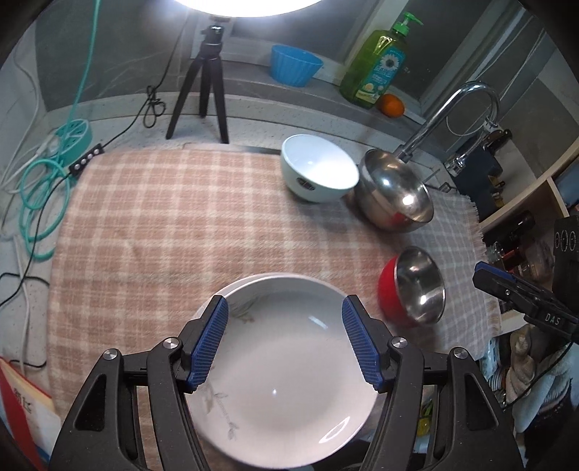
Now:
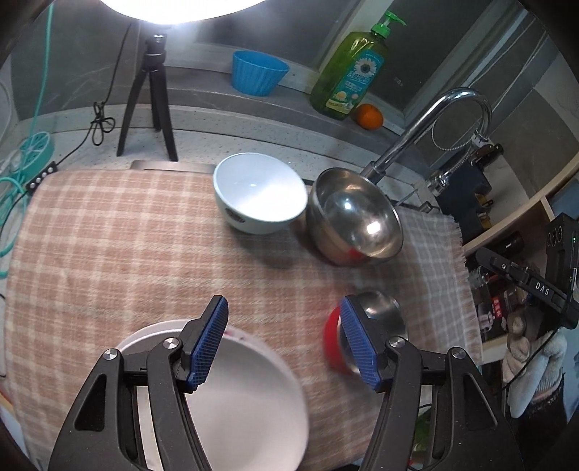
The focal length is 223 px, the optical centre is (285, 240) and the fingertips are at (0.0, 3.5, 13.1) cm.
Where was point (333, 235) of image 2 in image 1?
[382, 201]
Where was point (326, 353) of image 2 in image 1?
[381, 306]
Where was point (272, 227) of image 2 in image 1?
[335, 195]
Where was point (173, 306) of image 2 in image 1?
[251, 266]
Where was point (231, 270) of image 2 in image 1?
[299, 234]
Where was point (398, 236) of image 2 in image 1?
[429, 207]
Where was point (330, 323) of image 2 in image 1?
[383, 279]
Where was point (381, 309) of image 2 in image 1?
[422, 267]
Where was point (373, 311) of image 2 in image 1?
[415, 268]
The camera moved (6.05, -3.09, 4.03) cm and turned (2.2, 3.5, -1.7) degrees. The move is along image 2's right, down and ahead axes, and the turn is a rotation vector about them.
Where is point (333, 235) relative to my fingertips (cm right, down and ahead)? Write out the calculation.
In image 1: (382, 201)
Lens distortion: too large to triangulate
Estimated depth ≈ 23.6 cm
Right of the camera = (x − centre x) × depth / focal length = (333 − 285) × 23.6 / 223 = 5.1 cm
Down from the camera = (y − centre y) × depth / focal length = (235 − 240) × 23.6 / 223 = -0.5 cm
Offset = (right, down, depth) − fingertips = (5.1, -0.5, 23.6) − (0.0, 3.5, 13.1) = (5.1, -4.0, 10.5) cm
If I closed now, would that point be between the fingertips? no
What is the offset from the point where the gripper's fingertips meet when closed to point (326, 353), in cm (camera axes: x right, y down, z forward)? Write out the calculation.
In image 1: (381, 306)
Lens distortion: too large to triangulate
Estimated depth ≈ 22.2 cm
Right of the camera ≈ 4.6 cm
Down from the camera ≈ 12.6 cm
Offset = (right, down, depth) − fingertips = (4.6, 12.6, 22.2) − (0.0, 3.5, 13.1) = (4.6, 9.1, 9.1) cm
If I closed now, would that point be between the fingertips? no
